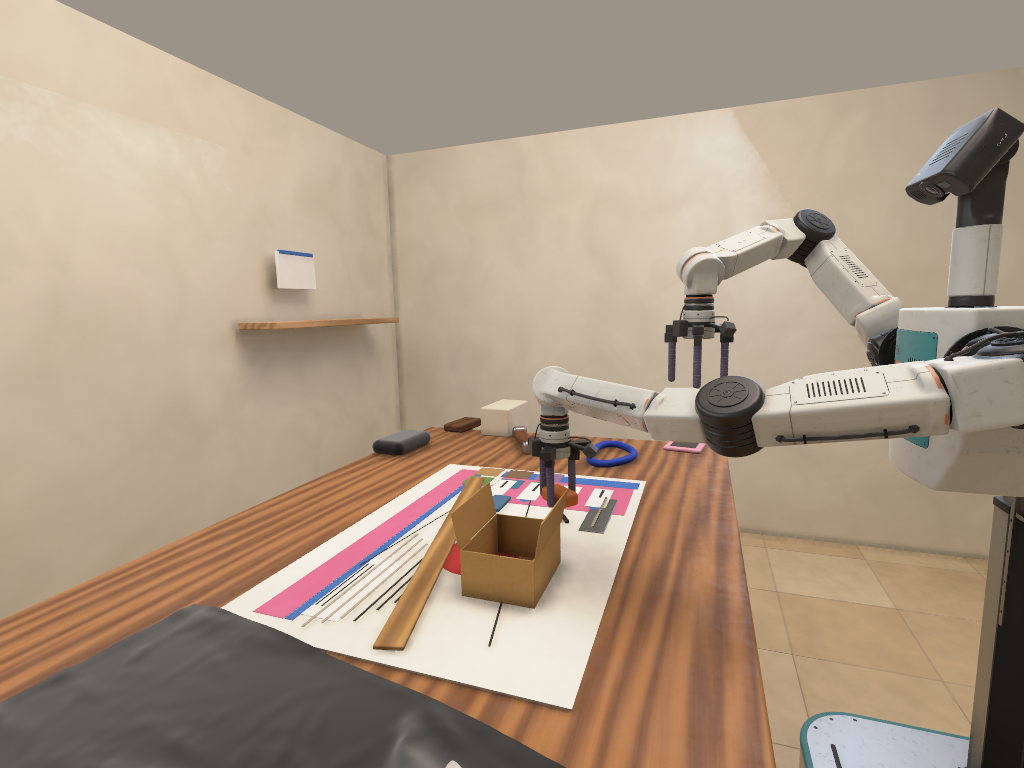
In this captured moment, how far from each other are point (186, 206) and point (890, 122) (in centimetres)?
311.8

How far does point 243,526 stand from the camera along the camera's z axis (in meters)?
1.309

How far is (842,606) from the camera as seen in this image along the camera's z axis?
7.201ft

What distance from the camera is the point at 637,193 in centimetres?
286.8

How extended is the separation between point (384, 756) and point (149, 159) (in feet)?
7.128

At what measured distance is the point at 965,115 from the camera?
2352 mm

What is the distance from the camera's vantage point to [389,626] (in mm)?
857

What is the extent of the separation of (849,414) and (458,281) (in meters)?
2.768

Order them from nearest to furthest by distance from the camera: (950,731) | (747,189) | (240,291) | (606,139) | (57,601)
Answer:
(57,601) < (950,731) < (240,291) < (747,189) < (606,139)

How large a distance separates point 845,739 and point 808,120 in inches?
101.81

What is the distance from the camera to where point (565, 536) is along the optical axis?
3.933 ft

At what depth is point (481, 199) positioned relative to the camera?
10.417 feet

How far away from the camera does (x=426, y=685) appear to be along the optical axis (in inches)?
29.08

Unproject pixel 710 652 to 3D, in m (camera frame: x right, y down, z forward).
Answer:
(0.301, 0.407, 0.795)

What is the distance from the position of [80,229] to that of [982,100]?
11.918ft

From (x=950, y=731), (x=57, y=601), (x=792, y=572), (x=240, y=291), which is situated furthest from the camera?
(x=792, y=572)

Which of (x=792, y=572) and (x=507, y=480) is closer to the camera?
(x=507, y=480)

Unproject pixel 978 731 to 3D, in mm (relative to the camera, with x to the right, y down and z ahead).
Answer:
(948, 706, 1066)

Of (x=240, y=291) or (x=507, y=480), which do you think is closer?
(x=507, y=480)

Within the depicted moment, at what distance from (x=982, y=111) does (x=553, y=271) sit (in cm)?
206.9

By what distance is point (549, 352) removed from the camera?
316.5cm

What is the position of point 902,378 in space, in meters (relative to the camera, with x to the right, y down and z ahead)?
(0.553, -0.008, 0.743)

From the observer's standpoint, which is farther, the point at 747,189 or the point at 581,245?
the point at 581,245
